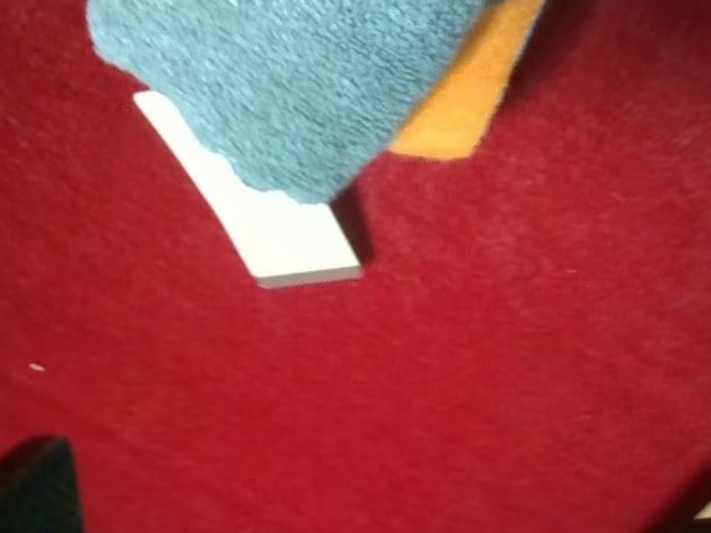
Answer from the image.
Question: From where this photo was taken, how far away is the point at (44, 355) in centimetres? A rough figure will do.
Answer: Roughly 35 cm.

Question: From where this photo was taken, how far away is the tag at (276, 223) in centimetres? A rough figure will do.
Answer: Roughly 29 cm.

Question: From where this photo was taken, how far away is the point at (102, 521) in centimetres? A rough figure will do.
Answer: Roughly 37 cm.

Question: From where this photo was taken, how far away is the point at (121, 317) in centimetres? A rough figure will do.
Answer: Roughly 33 cm.

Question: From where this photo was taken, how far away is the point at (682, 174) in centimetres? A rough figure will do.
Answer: Roughly 28 cm.

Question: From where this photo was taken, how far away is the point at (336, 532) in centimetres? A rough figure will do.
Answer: Roughly 35 cm.

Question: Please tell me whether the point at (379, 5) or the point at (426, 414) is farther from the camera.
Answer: The point at (426, 414) is further away.

